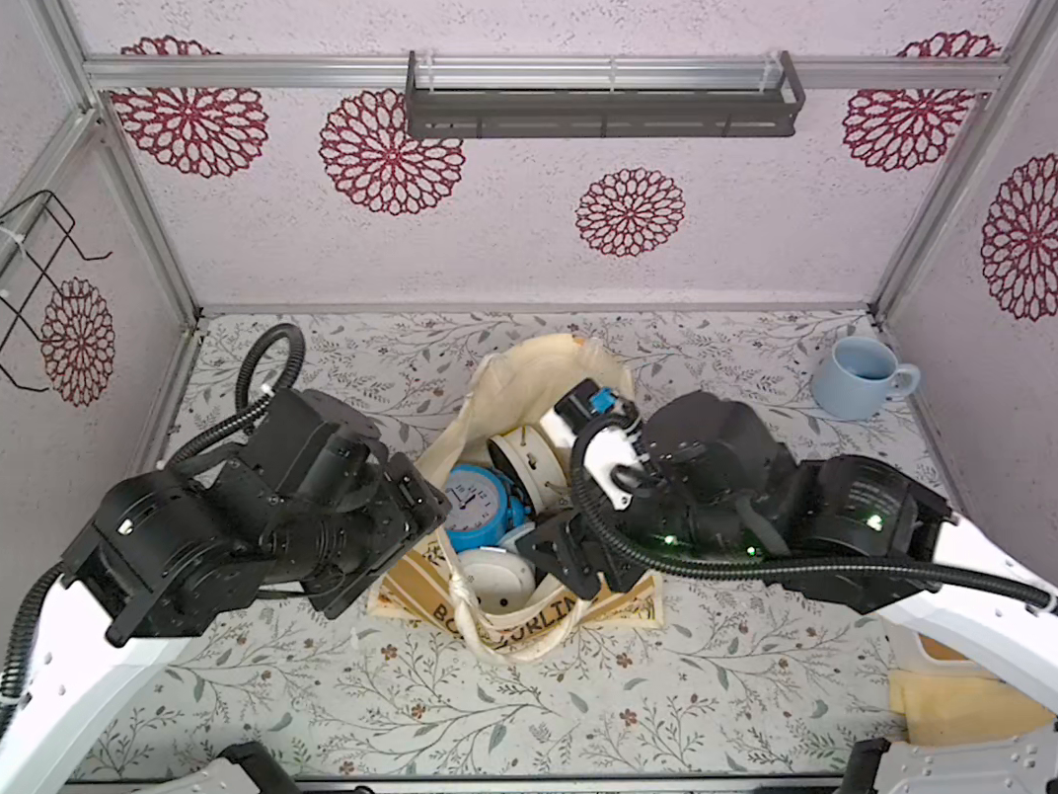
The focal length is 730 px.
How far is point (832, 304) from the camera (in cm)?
126.3
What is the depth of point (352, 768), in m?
0.80
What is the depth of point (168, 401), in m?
1.17
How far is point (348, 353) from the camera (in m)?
1.17
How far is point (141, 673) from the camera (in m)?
0.40
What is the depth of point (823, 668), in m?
0.86
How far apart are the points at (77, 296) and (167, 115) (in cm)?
27.3
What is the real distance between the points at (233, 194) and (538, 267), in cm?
48.7
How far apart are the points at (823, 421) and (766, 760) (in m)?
0.50
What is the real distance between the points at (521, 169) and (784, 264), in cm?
47.4
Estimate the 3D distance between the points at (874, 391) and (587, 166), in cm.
53.5
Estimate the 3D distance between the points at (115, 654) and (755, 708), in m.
0.71
